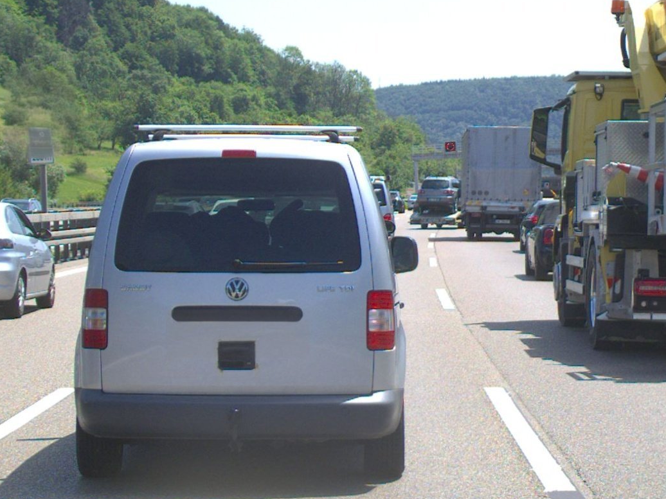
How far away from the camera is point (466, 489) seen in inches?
442

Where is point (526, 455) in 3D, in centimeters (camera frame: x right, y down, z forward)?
(113, 120, 1292)

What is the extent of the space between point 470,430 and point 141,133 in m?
3.72

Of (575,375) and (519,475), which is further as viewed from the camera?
(575,375)

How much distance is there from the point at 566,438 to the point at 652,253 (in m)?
6.65

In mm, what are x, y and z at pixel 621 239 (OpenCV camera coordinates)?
(2704, -94, 20586)

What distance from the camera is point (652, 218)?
19.9 meters

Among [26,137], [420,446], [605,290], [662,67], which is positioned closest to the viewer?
[420,446]

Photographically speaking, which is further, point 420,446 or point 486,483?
point 420,446

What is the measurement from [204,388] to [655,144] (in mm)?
10592

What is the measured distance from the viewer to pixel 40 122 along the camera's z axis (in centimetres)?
5318

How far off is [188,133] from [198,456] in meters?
1.71

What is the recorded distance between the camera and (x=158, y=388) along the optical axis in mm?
10807

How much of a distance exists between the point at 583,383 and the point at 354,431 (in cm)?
736

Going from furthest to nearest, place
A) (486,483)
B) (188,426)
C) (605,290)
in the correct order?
(605,290) > (486,483) > (188,426)

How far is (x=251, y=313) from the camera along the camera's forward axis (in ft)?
35.4

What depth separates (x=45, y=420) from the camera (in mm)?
14812

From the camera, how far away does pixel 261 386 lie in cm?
1077

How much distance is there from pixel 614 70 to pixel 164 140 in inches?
521

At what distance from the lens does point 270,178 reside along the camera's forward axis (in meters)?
13.0

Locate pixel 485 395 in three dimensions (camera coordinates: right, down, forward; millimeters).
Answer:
(1155, 1102, 16655)

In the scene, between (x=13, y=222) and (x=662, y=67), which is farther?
(x=13, y=222)

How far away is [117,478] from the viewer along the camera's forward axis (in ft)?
37.1
